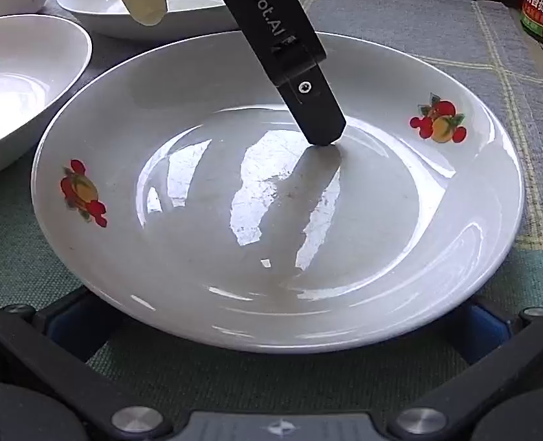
Seen from the camera, the surface at [461, 174] lies at a depth of 168mm.
Seen from the camera, the surface at [317, 235] lies at a depth of 173mm.
Seen from the camera, the surface at [529, 194] lies at a depth of 196mm.
Seen from the camera, the surface at [83, 374] lies at a depth of 69mm.
Seen from the camera, the surface at [364, 112] lies at a depth of 219mm.
Seen from the camera, the surface at [252, 216] lies at a depth of 181mm.
The surface at [81, 43] has a depth from the camera of 239mm.
